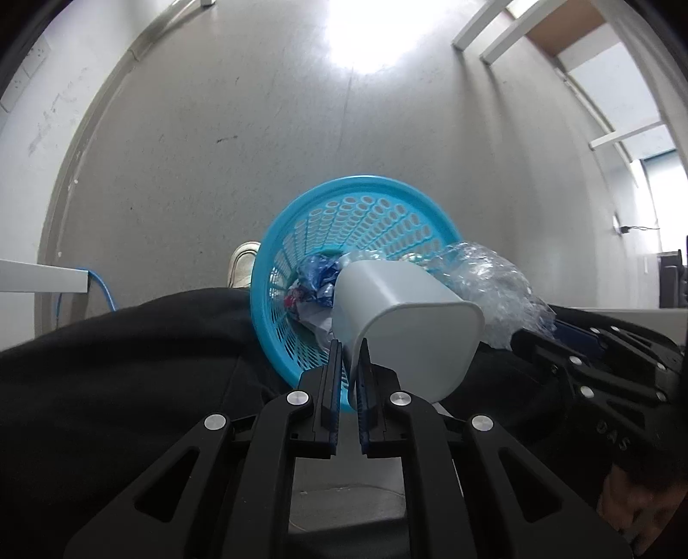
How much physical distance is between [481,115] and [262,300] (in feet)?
2.943

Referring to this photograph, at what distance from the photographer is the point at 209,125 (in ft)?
1.541

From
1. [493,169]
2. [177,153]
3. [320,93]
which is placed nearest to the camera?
[177,153]

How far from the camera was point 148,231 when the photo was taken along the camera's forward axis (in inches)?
17.10

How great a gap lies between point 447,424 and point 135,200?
655 millimetres

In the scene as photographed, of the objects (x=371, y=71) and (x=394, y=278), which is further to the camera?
(x=371, y=71)

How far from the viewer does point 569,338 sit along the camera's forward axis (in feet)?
0.421

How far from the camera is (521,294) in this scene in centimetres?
16.1

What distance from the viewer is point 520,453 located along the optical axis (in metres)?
0.050

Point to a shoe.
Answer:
(241,262)

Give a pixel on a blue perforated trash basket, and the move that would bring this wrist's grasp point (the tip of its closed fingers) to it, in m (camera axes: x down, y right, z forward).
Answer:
(356, 191), offset (-0.143, 0.011, 0.164)

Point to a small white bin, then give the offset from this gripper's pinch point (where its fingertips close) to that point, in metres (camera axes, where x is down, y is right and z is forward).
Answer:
[412,318], offset (-0.019, 0.030, -0.013)

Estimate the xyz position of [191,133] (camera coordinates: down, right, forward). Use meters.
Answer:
(-0.348, -0.360, 0.458)

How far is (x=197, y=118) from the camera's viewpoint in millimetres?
461

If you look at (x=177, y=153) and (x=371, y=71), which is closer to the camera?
(x=177, y=153)

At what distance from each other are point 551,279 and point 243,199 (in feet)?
3.126

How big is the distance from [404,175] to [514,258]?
0.407m

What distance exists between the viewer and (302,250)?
17.17 inches

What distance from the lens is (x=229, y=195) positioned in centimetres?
48.2

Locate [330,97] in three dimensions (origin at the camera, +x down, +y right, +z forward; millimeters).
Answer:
(-469, -42, 544)
